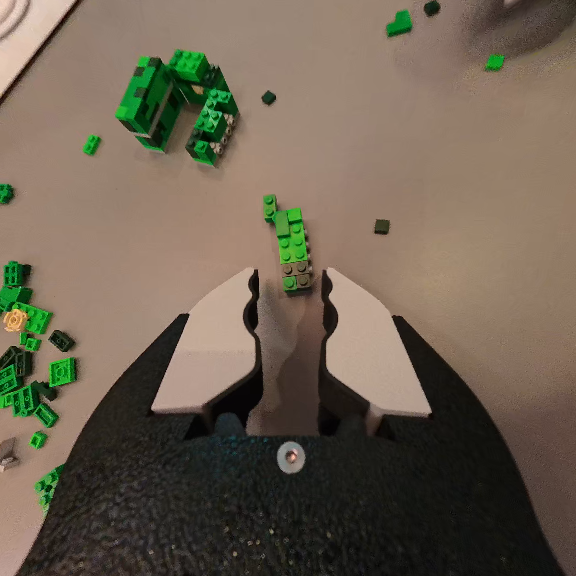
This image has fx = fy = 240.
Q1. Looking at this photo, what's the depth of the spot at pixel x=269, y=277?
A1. about 0.156 meters

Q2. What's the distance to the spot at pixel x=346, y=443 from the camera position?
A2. about 0.052 meters

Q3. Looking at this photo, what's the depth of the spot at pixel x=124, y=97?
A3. about 0.163 meters

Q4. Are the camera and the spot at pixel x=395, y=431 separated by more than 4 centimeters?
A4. yes

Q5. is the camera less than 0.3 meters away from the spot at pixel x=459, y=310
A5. yes

